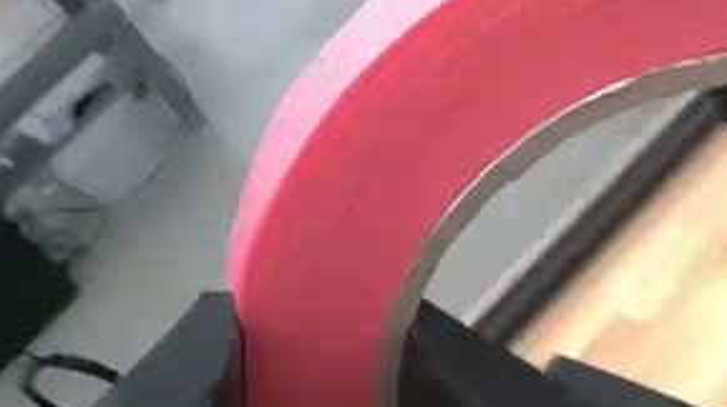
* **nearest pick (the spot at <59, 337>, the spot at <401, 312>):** the spot at <401, 312>
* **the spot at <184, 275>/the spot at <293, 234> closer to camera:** the spot at <293, 234>
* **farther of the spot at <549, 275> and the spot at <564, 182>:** the spot at <564, 182>
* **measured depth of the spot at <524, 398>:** 7.7 cm
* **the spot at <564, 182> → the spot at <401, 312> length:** 185.6 cm
